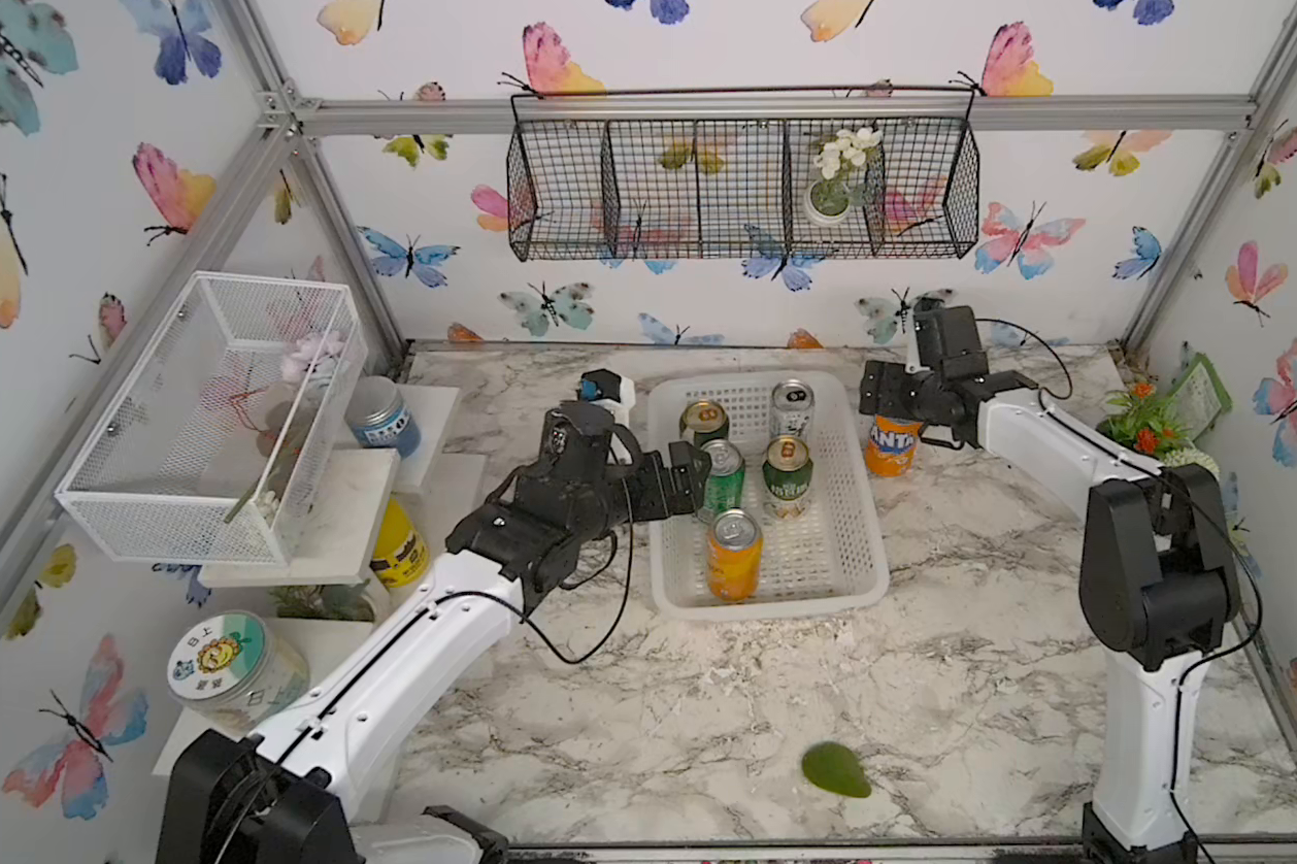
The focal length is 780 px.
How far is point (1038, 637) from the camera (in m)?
0.931
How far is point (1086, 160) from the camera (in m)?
1.035
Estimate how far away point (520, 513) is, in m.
0.626
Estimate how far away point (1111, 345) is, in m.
1.260
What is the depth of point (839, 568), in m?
0.970
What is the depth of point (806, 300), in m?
1.178
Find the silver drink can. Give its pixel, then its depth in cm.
(792, 400), 97.5 cm
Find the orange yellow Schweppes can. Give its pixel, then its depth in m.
(735, 538), 0.886 m
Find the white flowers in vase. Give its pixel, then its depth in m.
(828, 199), 0.976 m
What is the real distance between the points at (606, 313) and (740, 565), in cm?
51.0
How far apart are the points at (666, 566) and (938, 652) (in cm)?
33.7
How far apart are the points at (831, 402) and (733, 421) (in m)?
0.137
